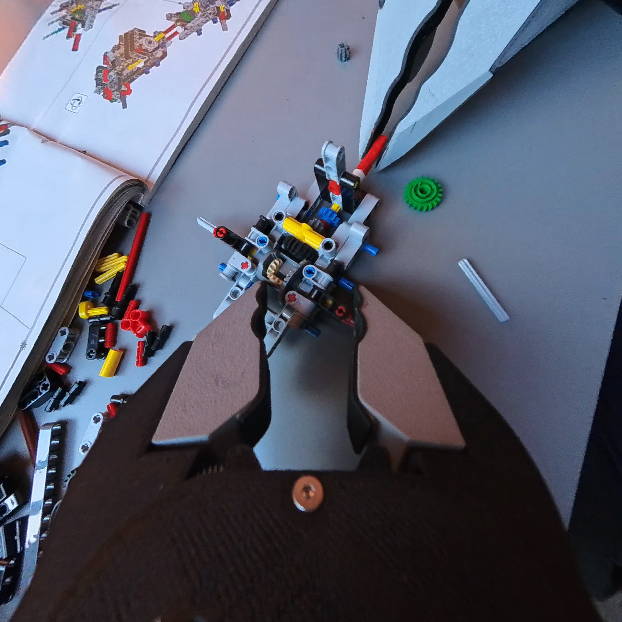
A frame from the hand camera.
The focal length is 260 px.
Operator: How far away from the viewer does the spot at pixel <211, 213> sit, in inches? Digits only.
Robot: 7.0
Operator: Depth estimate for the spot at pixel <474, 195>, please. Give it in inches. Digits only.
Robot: 6.2
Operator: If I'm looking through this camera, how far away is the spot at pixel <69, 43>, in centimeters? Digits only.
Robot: 22.0
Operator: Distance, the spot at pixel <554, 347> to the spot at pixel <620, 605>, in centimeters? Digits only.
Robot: 100.3
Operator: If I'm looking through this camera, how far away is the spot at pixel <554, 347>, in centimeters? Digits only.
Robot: 13.7
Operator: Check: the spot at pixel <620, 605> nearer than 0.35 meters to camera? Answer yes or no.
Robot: no
